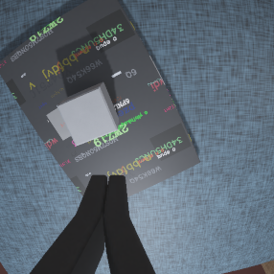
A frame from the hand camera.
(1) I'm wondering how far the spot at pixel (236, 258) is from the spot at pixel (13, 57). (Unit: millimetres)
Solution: 512mm
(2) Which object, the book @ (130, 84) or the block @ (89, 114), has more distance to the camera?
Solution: The book
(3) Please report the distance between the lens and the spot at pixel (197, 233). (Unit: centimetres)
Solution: 34.5cm
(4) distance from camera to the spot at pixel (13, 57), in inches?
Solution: 8.9in
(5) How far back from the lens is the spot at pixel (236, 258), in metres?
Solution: 0.382m
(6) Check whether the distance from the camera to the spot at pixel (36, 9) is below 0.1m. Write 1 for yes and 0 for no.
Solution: 0
